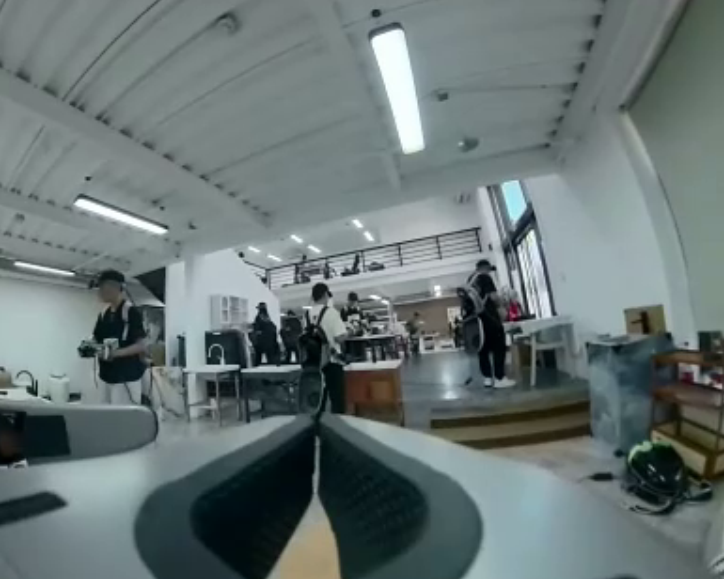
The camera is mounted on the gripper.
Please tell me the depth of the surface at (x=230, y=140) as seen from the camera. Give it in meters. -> about 2.12 m
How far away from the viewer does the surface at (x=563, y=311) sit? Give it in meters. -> about 3.61 m
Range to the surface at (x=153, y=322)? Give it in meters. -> about 4.71 m
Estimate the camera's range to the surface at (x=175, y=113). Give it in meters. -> about 1.65 m
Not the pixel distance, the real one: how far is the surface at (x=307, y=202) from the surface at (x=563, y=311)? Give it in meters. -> about 3.74 m
